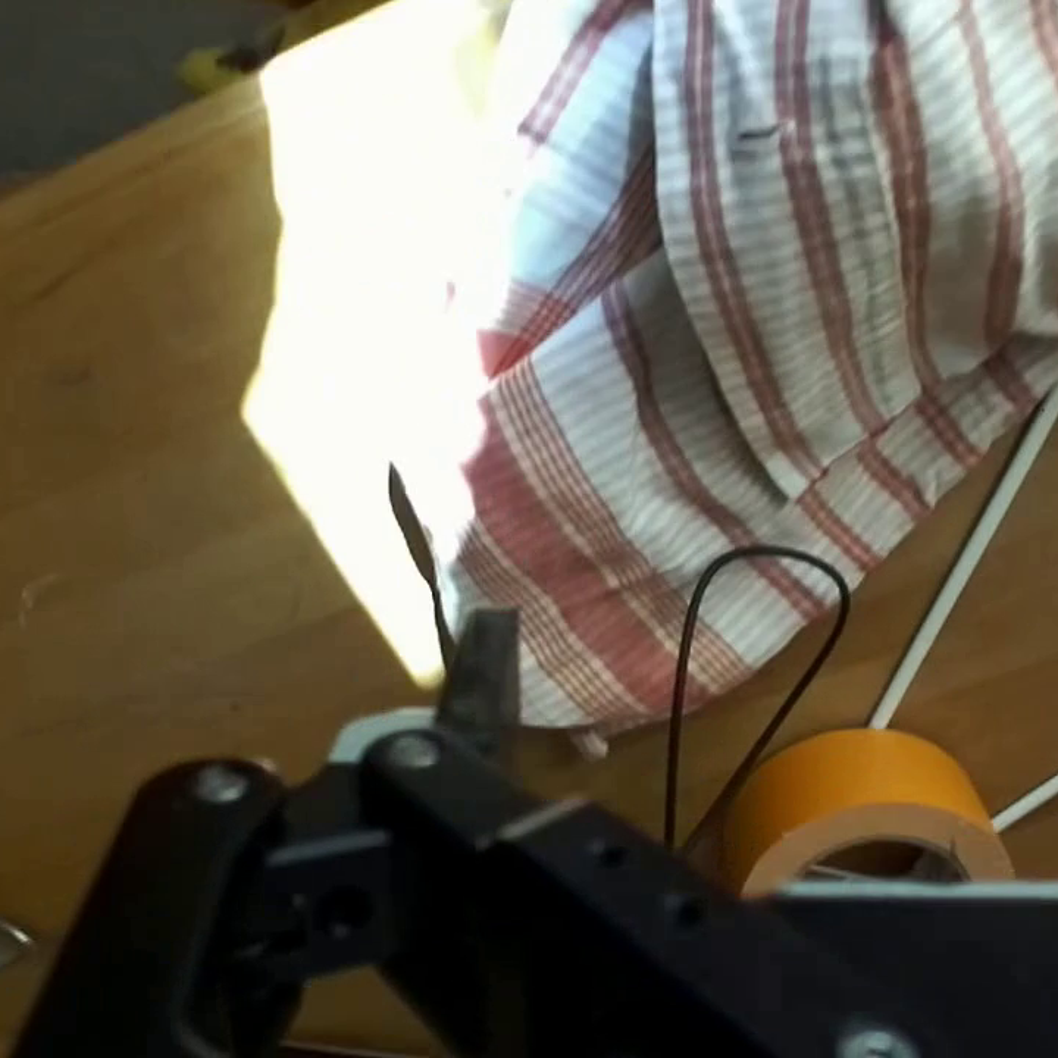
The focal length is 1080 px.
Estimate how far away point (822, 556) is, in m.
0.41
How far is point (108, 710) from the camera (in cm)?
46.2
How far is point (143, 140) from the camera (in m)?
0.36
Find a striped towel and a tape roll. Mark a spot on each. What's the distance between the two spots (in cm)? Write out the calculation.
Striped towel: at (858, 200), depth ≈ 27.8 cm
Tape roll: at (864, 788), depth ≈ 43.6 cm
Gap across the image ≈ 19.3 cm
Depth gap = 43.6 - 27.8 = 15.8 cm
Straight-line distance = √(gap across the image² + depth gap²) = √(19.3² + 15.8²) = 24.9 cm
